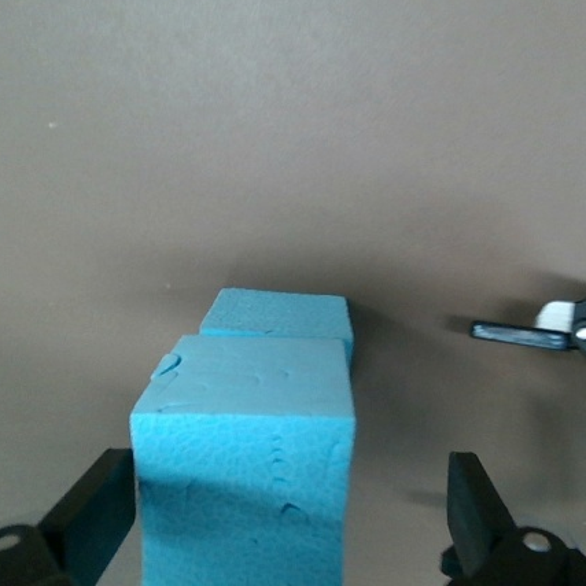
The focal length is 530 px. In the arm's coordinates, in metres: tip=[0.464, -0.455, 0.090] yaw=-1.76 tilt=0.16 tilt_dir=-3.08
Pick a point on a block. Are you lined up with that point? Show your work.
Block: pixel (244, 422)
Where the gripper would land: (293, 463)
Error right in the picture ≈ -0.011 m
Error up in the picture ≈ 0.030 m
Picture right, in the arm's axes = (cos(yaw), sin(yaw)) = (cos(-1.76), sin(-1.76)) = (-0.188, -0.982)
Picture up, in the arm's axes = (-sin(yaw), cos(yaw)) = (0.982, -0.188)
Move = error right · picture right + error up · picture up = -0.011 · (-0.188, -0.982) + 0.030 · (0.982, -0.188) = (0.032, 0.005) m
Target = tip + move = (0.464, -0.455) + (0.032, 0.005) = (0.496, -0.450) m
Length of the move = √(0.032² + 0.005²) = 0.032 m
Lined up (within 0.02 m)? 0.032 ≥ 0.02, so no
